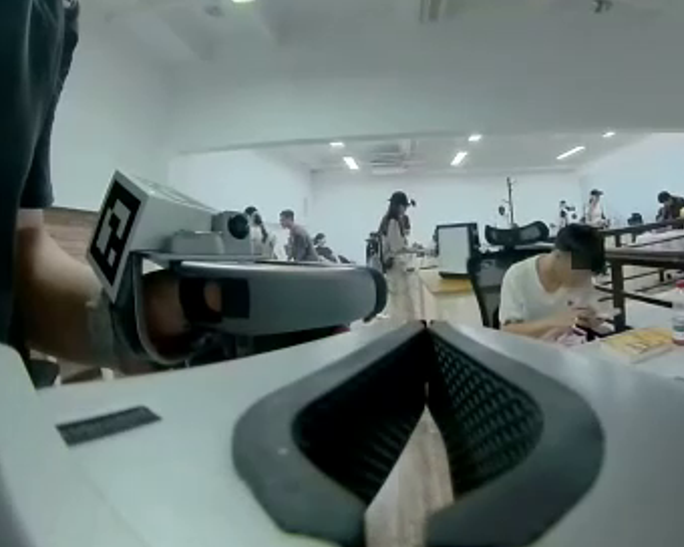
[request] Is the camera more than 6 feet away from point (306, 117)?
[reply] Yes
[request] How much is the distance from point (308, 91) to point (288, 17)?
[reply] 3 feet
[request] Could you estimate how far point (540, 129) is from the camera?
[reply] 8 feet
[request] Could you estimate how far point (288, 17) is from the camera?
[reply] 8 feet
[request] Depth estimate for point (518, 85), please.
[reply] 7 feet
